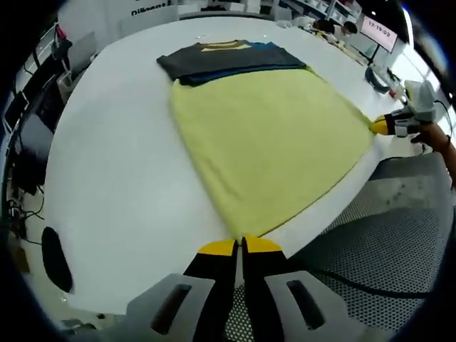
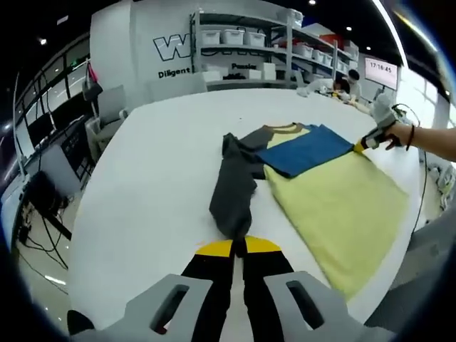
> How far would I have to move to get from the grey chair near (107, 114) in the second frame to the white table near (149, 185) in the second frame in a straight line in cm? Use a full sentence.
The estimated distance from the white table near (149, 185) in the second frame to the grey chair near (107, 114) in the second frame is 206.6 cm.
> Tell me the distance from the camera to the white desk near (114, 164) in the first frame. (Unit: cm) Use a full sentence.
The range from the camera to the white desk near (114, 164) in the first frame is 14.7 cm.
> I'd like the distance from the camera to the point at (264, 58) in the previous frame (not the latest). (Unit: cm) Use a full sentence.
From the lens, the point at (264, 58) in the previous frame (not the latest) is about 26.9 cm away.
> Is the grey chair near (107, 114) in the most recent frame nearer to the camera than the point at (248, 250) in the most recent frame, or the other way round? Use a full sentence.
Of the point at (248, 250) in the most recent frame and the grey chair near (107, 114) in the most recent frame, the one in front from the camera's view is the point at (248, 250) in the most recent frame.
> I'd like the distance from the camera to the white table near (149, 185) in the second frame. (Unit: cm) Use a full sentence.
The white table near (149, 185) in the second frame appears at a camera distance of 25.7 cm.
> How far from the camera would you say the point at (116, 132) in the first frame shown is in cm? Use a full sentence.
From the look of it, the point at (116, 132) in the first frame shown is 16.6 cm from the camera.
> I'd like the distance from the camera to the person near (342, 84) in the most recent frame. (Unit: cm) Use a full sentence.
The depth of the person near (342, 84) in the most recent frame is 138.1 cm.
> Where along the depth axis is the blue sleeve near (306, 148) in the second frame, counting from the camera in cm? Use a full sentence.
Along the camera's viewing axis, the blue sleeve near (306, 148) in the second frame is 33.5 cm out.
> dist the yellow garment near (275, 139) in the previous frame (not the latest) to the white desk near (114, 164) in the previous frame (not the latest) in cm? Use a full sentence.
The white desk near (114, 164) in the previous frame (not the latest) lies at a distance from the yellow garment near (275, 139) in the previous frame (not the latest) of about 20.3 cm.
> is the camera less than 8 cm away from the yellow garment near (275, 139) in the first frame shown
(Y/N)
N
